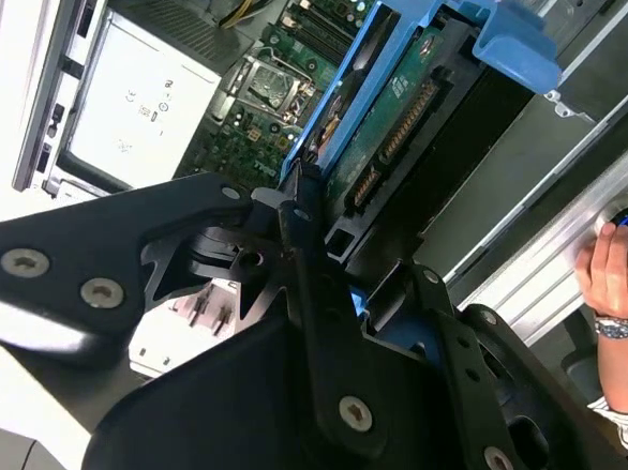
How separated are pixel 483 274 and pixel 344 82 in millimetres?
228

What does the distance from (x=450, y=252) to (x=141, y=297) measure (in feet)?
1.136

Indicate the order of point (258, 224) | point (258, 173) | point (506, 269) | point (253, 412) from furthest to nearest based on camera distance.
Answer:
point (506, 269) > point (258, 173) > point (258, 224) > point (253, 412)

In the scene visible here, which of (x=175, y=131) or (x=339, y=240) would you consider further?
(x=175, y=131)

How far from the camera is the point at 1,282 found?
6.2 centimetres

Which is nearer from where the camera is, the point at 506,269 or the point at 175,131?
the point at 175,131

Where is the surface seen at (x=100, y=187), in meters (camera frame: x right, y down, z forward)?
(-0.165, -0.037, 0.327)

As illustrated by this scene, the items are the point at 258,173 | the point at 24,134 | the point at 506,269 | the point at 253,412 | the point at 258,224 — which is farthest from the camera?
the point at 506,269

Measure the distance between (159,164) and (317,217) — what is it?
0.233 m

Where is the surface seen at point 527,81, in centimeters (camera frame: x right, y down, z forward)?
(5.1, -3.7, 10.0)

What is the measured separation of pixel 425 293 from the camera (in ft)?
0.379

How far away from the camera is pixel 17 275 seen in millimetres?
64

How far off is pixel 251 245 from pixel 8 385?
0.190 feet

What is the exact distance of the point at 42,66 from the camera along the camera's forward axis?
0.270 meters

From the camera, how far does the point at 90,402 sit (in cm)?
6.2

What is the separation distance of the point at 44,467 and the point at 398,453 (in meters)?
1.475

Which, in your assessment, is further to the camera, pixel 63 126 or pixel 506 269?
pixel 506 269

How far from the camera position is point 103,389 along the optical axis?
6.4 centimetres

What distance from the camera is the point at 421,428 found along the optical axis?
7.5 cm

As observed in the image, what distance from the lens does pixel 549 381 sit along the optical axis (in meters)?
0.100

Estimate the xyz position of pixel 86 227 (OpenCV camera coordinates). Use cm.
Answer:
(-4.2, -0.1, 7.8)

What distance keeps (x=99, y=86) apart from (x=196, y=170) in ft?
0.573

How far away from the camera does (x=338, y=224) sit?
0.128 meters
